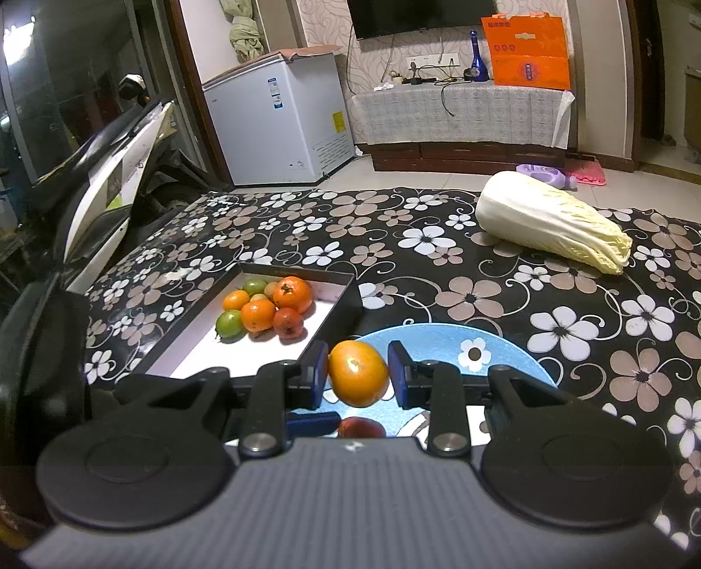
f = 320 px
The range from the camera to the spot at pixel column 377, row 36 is 175 centimetres.
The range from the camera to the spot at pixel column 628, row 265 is 29 centimetres.
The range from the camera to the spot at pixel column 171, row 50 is 170 centimetres.
